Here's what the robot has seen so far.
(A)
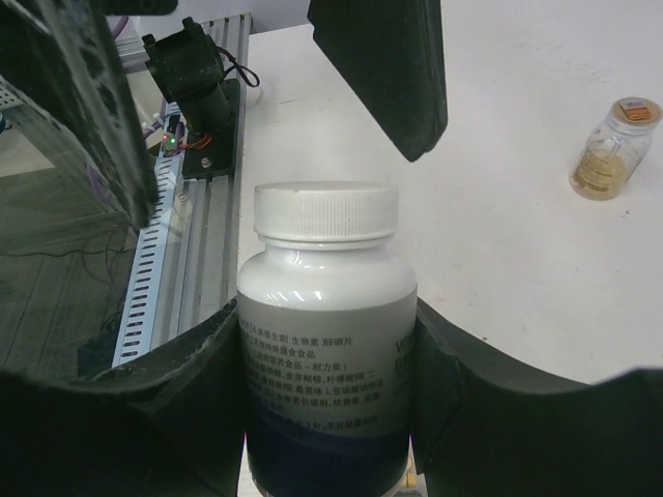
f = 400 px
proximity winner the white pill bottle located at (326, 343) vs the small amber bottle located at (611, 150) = the white pill bottle
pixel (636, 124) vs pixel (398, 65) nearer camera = pixel (398, 65)
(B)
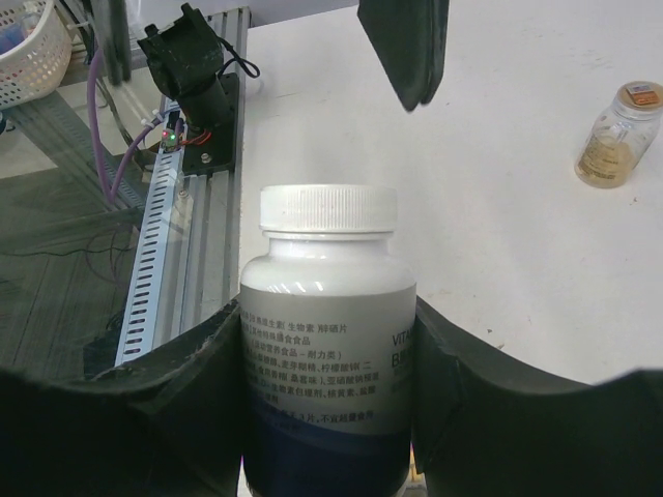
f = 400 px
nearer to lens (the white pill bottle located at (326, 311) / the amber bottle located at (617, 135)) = the white pill bottle
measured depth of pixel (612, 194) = 406 mm
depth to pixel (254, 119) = 561 mm
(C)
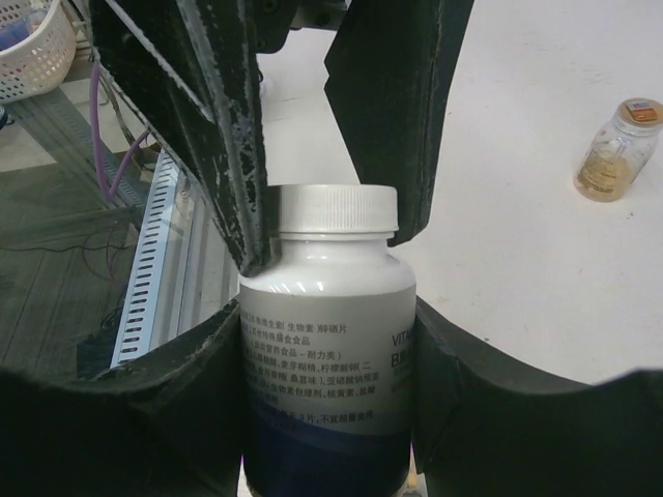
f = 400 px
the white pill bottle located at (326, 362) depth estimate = 95 mm
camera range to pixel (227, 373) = 101 mm
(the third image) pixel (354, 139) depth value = 134 mm
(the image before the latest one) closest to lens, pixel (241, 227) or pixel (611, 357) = pixel (611, 357)
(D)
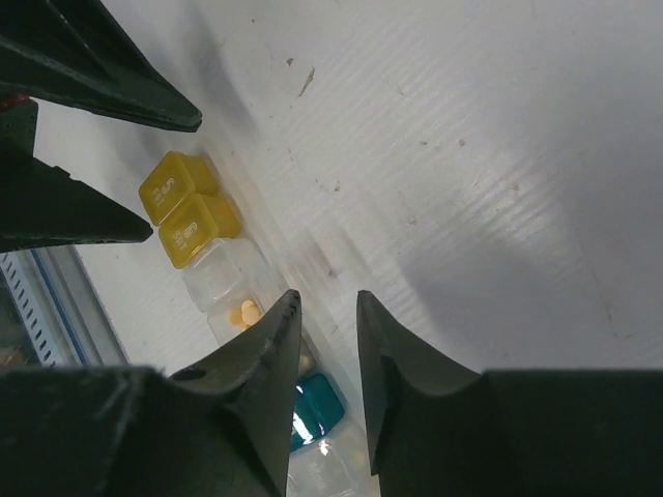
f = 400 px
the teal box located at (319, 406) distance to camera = 194 mm
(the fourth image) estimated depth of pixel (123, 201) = 286 mm
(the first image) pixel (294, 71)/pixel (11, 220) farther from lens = pixel (11, 220)
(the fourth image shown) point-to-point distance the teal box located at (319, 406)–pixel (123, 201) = 203 mm
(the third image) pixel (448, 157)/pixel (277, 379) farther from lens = pixel (448, 157)
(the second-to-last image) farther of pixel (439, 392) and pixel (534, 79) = pixel (534, 79)
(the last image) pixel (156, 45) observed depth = 257 mm
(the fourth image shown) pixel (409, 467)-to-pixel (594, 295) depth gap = 89 mm
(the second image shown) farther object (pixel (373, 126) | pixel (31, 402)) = pixel (373, 126)
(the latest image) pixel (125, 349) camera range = 299 mm
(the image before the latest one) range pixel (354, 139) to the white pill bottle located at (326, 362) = 75 mm
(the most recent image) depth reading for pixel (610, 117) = 145 mm
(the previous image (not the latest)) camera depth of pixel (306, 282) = 95 mm
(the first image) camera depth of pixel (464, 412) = 73 mm
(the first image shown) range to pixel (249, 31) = 717 mm
